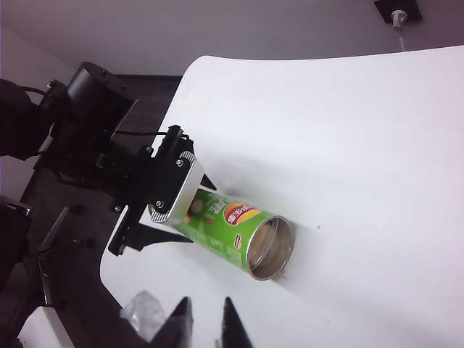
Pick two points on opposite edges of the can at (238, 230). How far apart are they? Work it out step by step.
Physical span ≈ 5.8 cm
Edges: (222, 257), (252, 207)
Apparent span = sqrt((252 - 222)^2 + (257 - 207)^2) = 58 px
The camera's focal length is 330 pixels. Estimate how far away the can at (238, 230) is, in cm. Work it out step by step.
Depth = focal length * physical span / apparent span = 330 * 5.8 / 58 = 33.0 cm
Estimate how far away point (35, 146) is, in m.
0.321
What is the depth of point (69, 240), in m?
2.511
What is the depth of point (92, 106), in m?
0.316
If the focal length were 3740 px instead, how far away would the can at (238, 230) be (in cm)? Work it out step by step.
Depth = focal length * physical span / apparent span = 3740 * 5.8 / 58 = 374.0 cm
